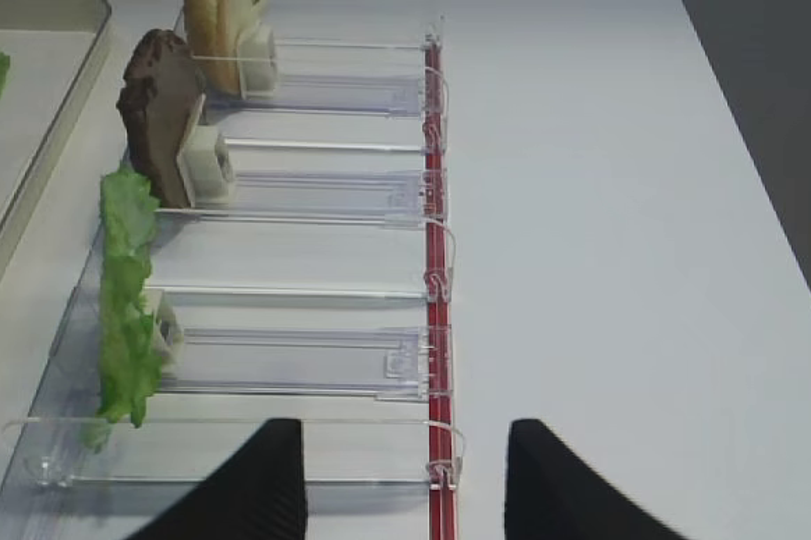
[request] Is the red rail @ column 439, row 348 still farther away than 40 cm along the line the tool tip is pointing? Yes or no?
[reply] no
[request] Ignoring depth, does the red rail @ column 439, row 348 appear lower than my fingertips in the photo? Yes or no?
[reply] No.
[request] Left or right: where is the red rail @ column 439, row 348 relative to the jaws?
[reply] I'd say right.
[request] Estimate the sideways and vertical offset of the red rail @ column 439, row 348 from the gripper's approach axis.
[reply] Shift 1.6 cm right and 7.3 cm down.
